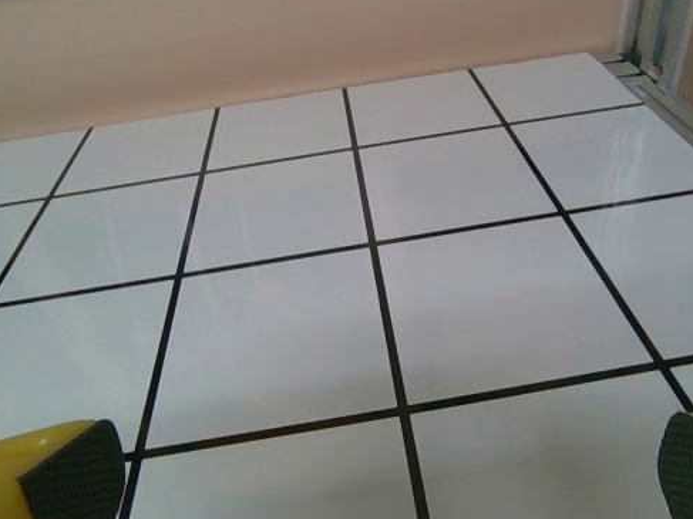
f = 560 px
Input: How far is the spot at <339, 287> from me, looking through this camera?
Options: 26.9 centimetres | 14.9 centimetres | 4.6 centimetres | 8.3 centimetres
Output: 26.9 centimetres
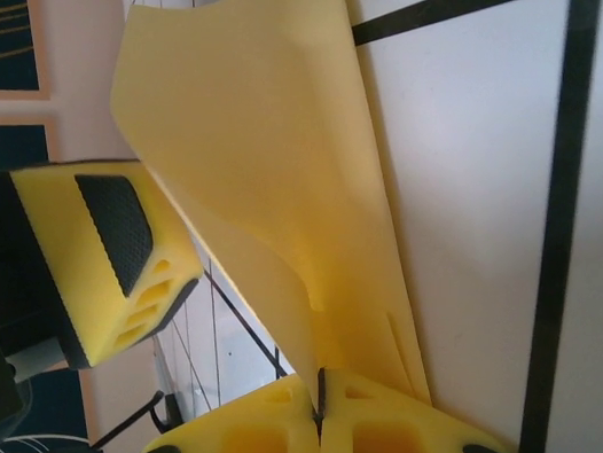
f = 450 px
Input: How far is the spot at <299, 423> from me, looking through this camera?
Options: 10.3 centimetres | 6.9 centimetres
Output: 6.9 centimetres
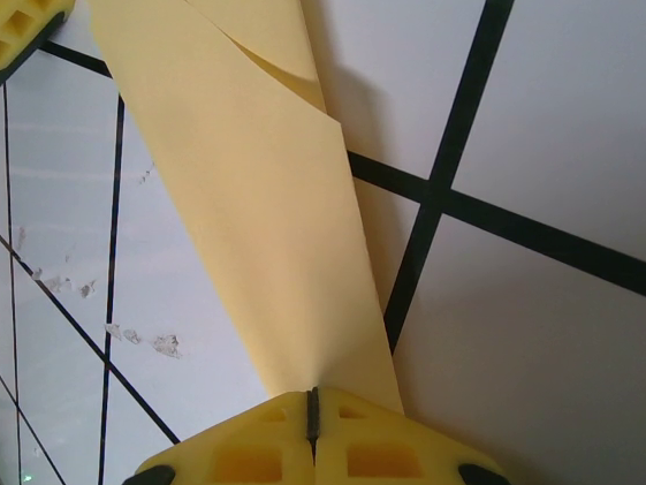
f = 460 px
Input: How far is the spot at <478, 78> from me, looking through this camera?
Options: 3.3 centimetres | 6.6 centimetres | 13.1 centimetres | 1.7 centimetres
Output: 6.6 centimetres
